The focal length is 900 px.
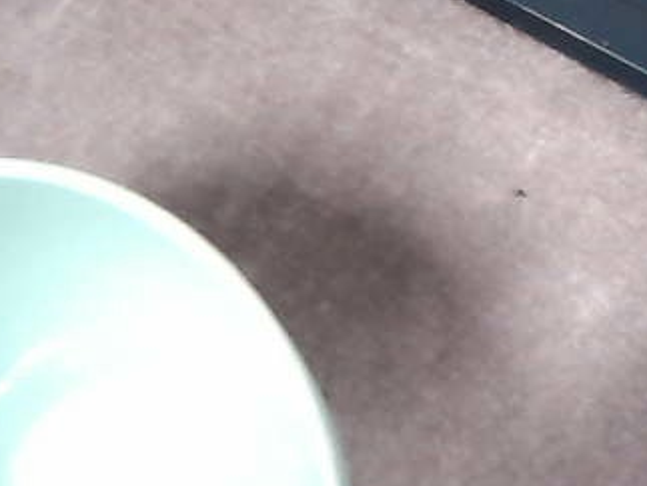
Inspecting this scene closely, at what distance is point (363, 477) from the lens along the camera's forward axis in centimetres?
17.4

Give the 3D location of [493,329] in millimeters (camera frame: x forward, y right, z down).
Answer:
(174, 33, 17)

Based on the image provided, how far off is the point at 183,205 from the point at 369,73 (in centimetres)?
4.8

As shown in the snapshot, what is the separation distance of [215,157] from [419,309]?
0.180 feet

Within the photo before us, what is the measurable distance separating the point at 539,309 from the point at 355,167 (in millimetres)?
47

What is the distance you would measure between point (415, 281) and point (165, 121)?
0.214 feet

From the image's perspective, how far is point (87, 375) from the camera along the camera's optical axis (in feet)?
0.583

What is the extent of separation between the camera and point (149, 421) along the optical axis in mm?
176

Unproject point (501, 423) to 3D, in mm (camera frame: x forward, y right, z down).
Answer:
(170, 34, 34)

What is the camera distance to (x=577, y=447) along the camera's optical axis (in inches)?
6.53

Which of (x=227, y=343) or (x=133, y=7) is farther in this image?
(x=133, y=7)

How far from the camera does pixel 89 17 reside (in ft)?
0.680

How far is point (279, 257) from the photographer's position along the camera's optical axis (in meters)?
0.187

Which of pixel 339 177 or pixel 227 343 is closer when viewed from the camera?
pixel 227 343

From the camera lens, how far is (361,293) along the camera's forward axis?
181 millimetres

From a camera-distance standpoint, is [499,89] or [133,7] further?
[133,7]

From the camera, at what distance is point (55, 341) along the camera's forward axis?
17.5cm

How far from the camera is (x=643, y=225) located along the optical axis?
17.1 cm

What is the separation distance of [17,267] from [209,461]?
0.167 ft

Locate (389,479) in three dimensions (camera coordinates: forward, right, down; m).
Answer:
(0.172, 0.013, 0.046)

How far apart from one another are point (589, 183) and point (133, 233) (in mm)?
88
